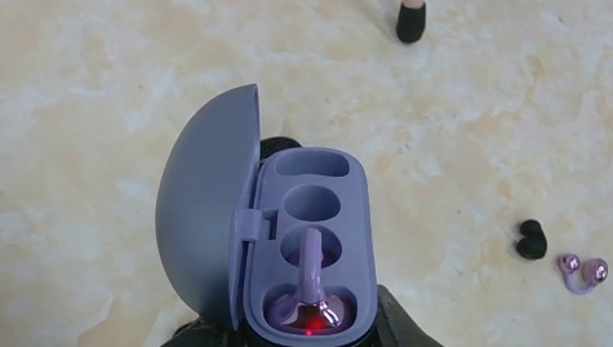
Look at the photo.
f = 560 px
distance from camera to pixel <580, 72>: 44.1 centimetres
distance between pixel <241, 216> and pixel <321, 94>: 26.8 centimetres
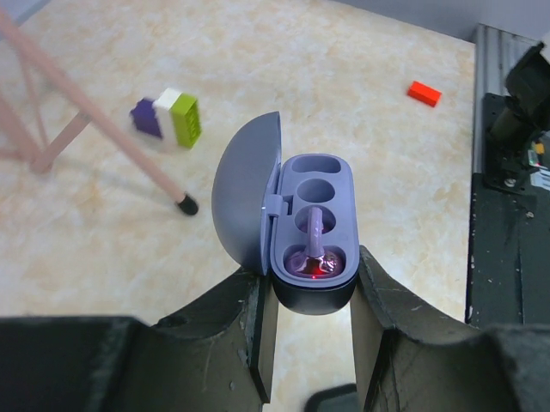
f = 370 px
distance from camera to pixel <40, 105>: 51.8 centimetres
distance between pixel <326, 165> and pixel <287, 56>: 52.0 centimetres
